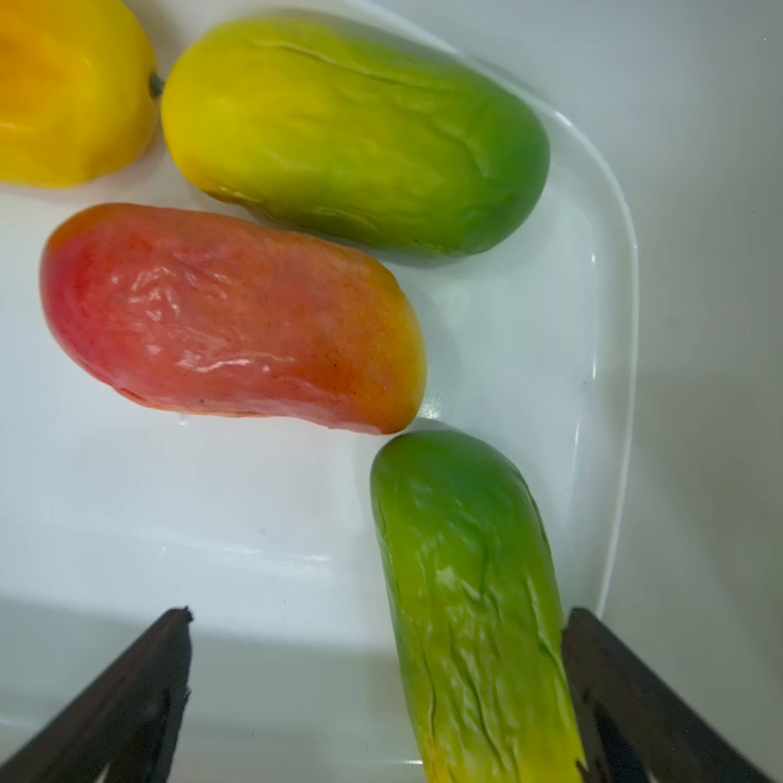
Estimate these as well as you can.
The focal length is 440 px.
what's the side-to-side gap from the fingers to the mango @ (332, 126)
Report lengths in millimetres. 15 millimetres to the left to line up with the mango @ (332, 126).
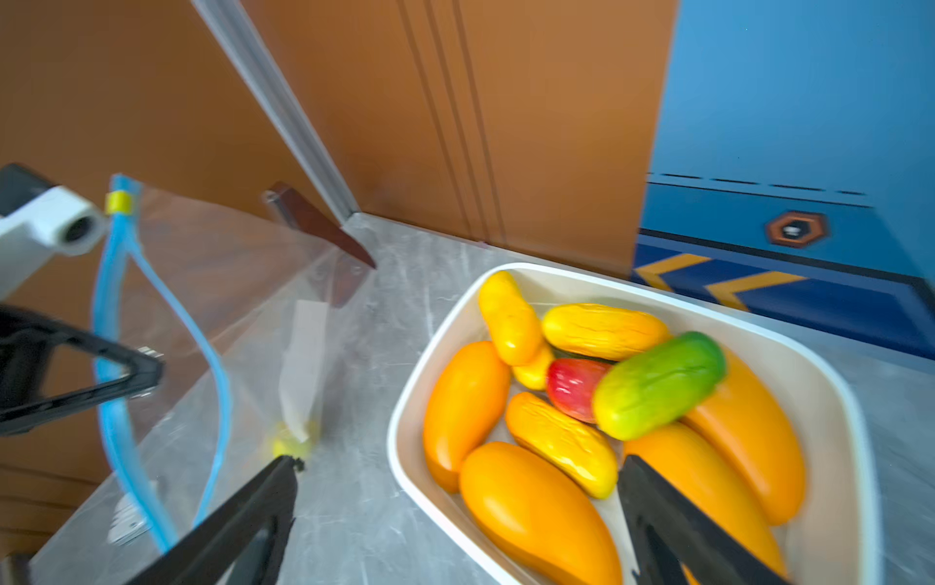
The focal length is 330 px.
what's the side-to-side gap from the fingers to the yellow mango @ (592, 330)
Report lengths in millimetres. 133 millimetres to the right to line up with the yellow mango @ (592, 330).
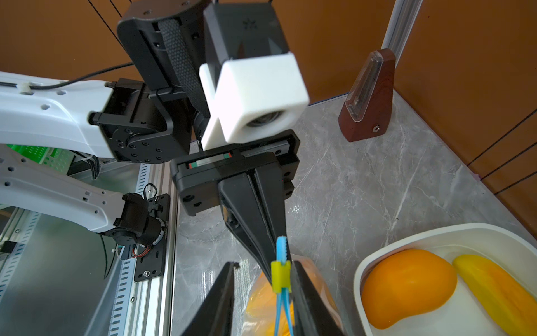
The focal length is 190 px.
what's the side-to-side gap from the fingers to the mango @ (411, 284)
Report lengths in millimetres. 237 millimetres to the right to line up with the mango @ (411, 284).
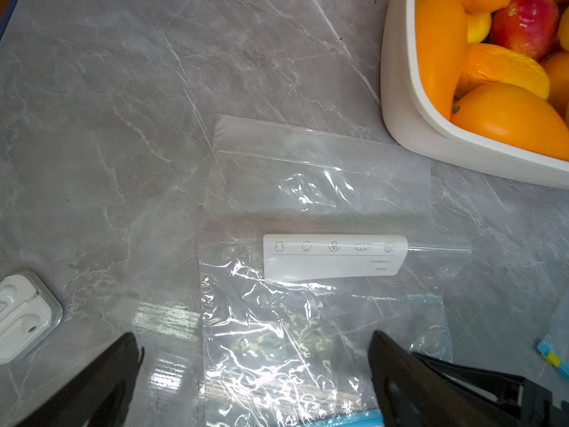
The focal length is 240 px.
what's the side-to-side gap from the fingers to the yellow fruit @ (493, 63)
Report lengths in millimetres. 269 millimetres to the right to line up with the yellow fruit @ (493, 63).
